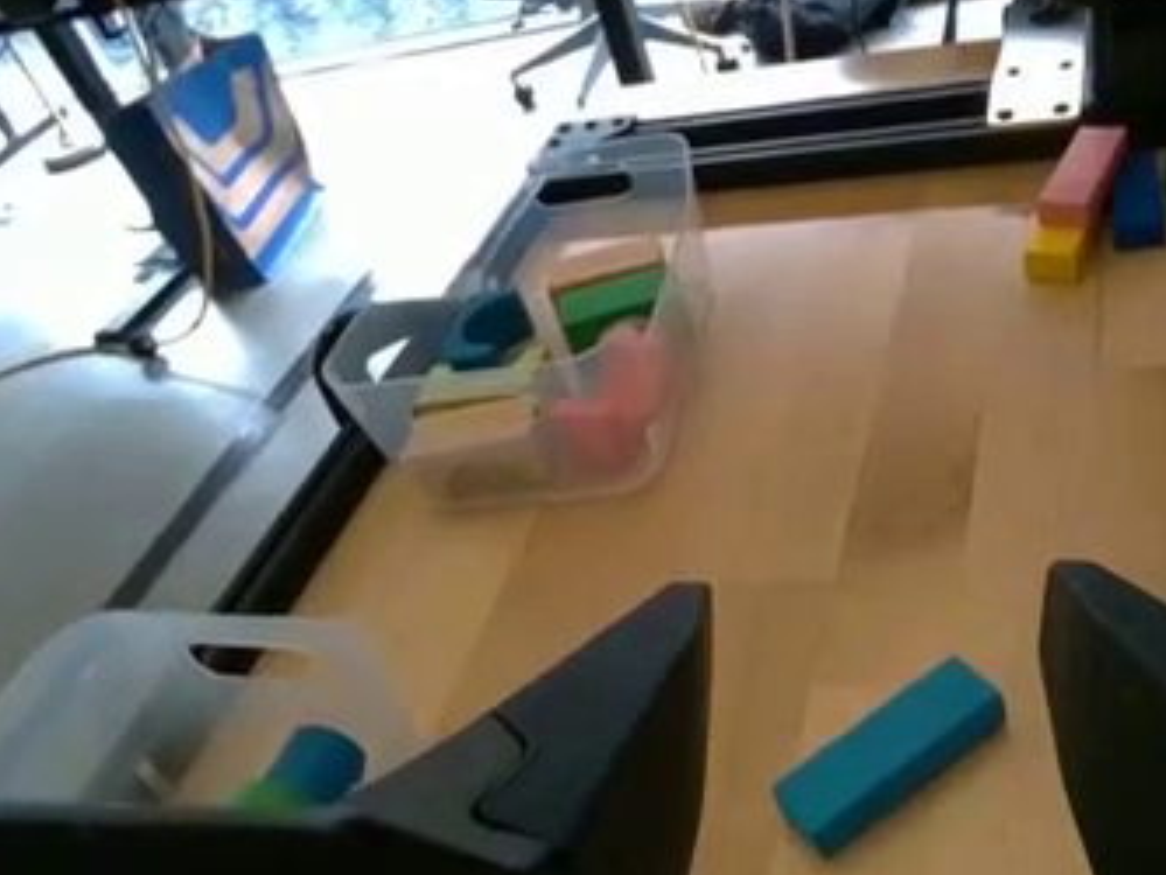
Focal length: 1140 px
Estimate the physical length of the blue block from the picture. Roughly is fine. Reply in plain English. Roughly 3 in.
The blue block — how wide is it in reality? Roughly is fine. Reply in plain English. roughly 1 in
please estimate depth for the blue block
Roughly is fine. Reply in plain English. Roughly 14 in.
